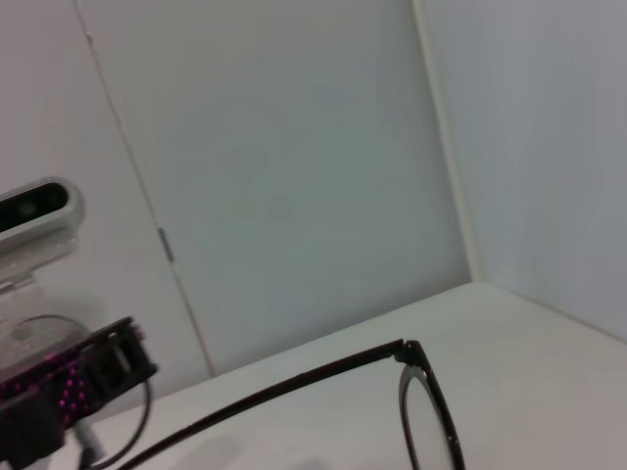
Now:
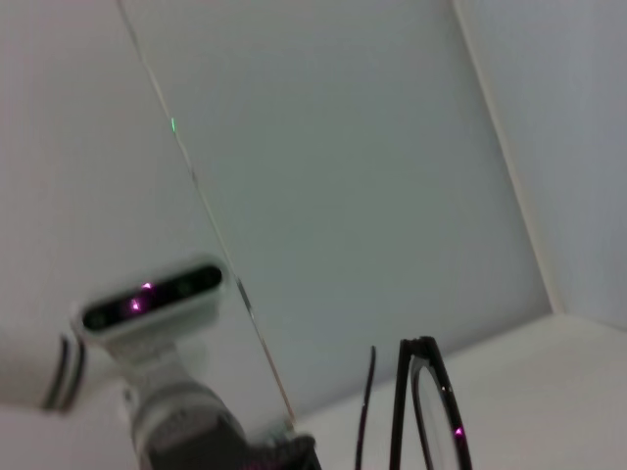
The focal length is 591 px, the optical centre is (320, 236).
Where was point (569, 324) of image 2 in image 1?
[486, 294]
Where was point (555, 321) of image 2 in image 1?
[474, 290]
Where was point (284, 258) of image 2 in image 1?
[211, 210]
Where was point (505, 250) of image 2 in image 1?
[433, 218]
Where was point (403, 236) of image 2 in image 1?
[334, 197]
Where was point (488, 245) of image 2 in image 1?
[417, 212]
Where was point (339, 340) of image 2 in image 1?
[262, 297]
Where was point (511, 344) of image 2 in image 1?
[430, 310]
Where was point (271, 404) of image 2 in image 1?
[188, 357]
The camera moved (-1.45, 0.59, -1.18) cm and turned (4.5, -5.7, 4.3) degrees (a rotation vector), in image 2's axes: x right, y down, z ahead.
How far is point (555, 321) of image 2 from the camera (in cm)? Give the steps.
Same point in image 1: (474, 290)
Lens distortion: small
Without the rotation = (474, 290) rotated by (-4.5, 5.7, -4.3) degrees = (546, 325)
Disparity in x = 546 - 555 = -9 px, too small to triangulate
Depth ≈ 82.6 cm
